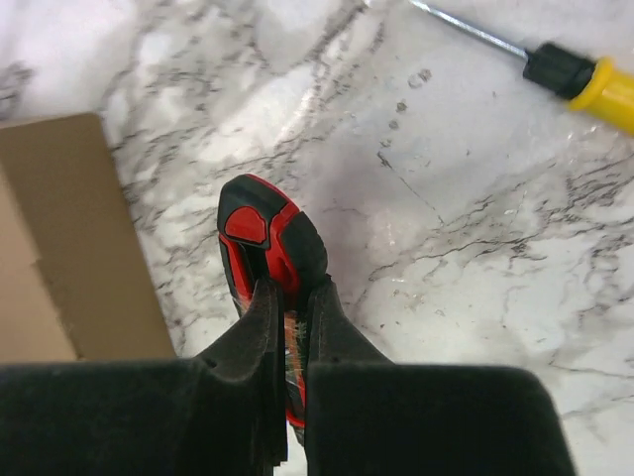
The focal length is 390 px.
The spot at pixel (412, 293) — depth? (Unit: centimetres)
19.9 centimetres
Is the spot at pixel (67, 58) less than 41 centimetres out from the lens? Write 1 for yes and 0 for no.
1
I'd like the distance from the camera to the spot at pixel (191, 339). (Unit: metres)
0.266 metres
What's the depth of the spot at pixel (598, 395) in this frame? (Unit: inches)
7.5 inches
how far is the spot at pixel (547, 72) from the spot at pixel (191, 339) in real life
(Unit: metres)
0.248 metres
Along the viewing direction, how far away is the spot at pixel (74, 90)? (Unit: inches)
8.3 inches
